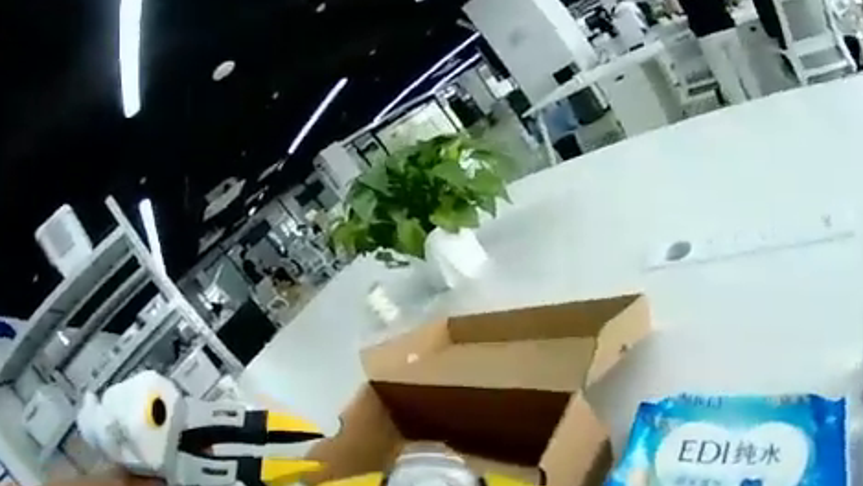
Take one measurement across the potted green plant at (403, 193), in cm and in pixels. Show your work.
Physical span ≈ 22.5 cm
Edges: (361, 177), (476, 220)
Apparent span = sqrt((476 - 361)^2 + (220 - 177)^2) = 123 px
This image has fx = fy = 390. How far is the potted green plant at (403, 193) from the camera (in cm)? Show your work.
Distance from the camera = focal length * physical span / apparent span = 390 * 22.5 / 123 = 71.3 cm
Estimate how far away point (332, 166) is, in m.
5.885
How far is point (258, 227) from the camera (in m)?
6.095
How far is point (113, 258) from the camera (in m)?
1.804
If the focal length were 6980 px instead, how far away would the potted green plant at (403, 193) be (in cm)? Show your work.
Distance from the camera = focal length * physical span / apparent span = 6980 * 22.5 / 123 = 1276.8 cm
